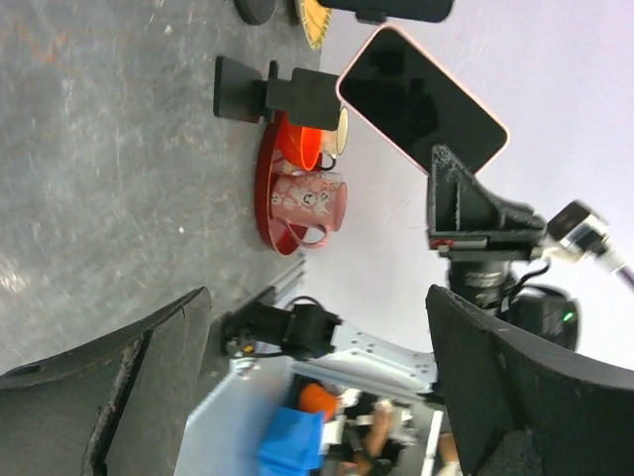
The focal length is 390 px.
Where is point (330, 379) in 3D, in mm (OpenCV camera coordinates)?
(20, 353, 980)

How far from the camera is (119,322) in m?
0.369

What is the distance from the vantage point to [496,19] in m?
0.751

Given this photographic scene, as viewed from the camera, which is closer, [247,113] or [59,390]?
[59,390]

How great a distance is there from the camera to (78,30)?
0.904ft

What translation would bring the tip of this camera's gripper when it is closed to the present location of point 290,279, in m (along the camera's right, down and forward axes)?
(-0.070, 0.071, 0.728)

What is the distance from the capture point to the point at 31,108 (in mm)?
252

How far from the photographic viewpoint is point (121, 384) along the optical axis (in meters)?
0.083

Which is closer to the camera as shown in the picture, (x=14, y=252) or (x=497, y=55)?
(x=14, y=252)

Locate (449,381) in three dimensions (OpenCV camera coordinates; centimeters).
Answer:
(4.0, 4.4, 12.1)

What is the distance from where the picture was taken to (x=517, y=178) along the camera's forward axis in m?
0.794

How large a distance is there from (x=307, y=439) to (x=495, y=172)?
2.336ft

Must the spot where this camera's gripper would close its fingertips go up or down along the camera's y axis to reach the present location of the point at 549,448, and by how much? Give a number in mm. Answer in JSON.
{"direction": "down", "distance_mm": 19}

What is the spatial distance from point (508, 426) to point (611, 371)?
0.027 meters

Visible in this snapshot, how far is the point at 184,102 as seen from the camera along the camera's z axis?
0.405 metres

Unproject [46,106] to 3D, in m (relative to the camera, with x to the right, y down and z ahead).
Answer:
(-0.189, -0.091, 0.262)

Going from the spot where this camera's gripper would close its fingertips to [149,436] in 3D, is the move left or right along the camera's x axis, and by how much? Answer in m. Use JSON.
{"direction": "left", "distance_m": 0.042}

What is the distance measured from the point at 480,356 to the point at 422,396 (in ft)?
2.073

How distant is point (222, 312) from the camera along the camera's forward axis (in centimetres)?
57.7

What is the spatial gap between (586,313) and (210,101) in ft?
2.713

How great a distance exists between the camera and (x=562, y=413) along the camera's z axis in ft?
0.210

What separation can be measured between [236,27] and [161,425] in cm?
49.1

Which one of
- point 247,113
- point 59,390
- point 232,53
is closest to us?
point 59,390

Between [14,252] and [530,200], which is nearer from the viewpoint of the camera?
[14,252]

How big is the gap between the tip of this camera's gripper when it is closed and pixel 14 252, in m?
0.234

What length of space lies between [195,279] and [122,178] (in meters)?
0.182

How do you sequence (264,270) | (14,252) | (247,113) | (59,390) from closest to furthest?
(59,390) < (14,252) < (247,113) < (264,270)
